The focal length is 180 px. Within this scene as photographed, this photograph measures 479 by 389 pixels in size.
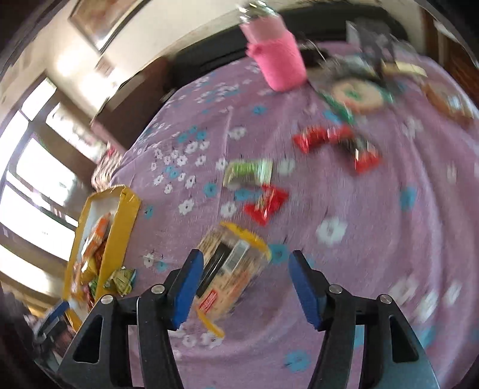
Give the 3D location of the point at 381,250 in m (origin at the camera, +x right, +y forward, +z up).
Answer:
(0.114, 0.119, -0.037)

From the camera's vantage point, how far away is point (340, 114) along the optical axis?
0.633ft

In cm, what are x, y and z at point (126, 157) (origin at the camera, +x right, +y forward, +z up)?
(-33.4, 43.1, 13.8)

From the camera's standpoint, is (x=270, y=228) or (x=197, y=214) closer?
(x=270, y=228)

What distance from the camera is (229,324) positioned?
0.145m

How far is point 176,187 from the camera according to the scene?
26.8 cm

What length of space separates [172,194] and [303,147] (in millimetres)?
195

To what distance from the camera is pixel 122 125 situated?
1.057 meters

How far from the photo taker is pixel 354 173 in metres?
0.159

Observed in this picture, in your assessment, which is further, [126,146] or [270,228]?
[126,146]

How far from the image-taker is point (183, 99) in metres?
0.471

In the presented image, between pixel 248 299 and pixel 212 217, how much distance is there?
10.1 cm

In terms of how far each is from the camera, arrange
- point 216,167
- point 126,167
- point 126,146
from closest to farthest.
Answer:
point 216,167
point 126,167
point 126,146

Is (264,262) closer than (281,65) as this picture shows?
Yes

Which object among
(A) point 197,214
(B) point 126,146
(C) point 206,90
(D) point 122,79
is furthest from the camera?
(D) point 122,79

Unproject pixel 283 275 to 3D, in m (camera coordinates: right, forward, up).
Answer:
(0.034, 0.148, -0.060)

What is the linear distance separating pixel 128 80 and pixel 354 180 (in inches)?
65.82

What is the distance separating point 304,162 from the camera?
19.0 centimetres

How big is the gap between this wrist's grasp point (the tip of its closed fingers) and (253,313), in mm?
60

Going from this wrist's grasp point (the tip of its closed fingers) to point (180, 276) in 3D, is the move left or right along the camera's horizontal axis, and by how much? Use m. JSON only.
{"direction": "left", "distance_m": 0.033}

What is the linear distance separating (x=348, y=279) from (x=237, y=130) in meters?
0.238

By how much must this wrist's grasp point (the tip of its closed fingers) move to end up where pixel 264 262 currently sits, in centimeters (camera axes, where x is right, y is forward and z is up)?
(1.6, 2.0, -1.1)

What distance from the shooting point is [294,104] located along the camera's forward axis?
0.242 m

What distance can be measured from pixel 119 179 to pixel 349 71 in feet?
1.787

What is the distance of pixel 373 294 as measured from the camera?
0.106 metres

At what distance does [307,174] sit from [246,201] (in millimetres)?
72

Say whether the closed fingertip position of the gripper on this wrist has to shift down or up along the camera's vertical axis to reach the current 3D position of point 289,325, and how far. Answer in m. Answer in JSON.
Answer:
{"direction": "down", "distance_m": 0.062}
